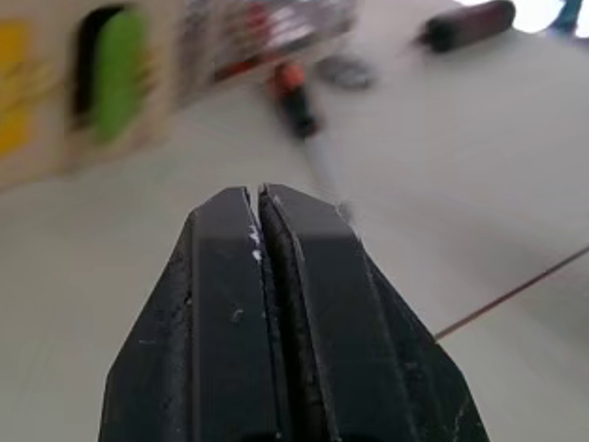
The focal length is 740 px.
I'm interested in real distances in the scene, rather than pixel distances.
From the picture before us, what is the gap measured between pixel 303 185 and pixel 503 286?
0.116 meters

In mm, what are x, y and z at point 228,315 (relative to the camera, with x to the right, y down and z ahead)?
(-6, 9, 69)

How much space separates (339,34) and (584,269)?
29.7 centimetres

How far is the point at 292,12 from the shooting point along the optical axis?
0.550 meters

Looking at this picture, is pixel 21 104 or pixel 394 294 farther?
pixel 21 104

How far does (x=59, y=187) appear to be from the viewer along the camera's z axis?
38.2 cm

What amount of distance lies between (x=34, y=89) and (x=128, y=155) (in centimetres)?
7.6

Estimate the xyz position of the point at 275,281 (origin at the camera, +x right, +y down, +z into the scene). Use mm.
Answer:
(-2, 6, 78)

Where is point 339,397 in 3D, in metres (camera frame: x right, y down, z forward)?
(0.003, 0.014, 0.064)

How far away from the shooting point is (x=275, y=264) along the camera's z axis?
3.11 inches

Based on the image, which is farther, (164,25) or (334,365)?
(164,25)

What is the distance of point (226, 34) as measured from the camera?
0.503 meters

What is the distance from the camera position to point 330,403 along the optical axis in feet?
0.207

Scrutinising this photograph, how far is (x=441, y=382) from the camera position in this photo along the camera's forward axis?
0.227 feet

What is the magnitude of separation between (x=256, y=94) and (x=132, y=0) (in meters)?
0.144

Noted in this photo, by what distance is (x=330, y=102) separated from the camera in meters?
0.515

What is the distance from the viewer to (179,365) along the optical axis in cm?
6.6

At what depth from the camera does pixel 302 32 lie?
57.5cm

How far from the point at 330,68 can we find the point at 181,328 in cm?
50.8

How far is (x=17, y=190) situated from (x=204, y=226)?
324 millimetres

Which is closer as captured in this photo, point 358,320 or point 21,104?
point 358,320
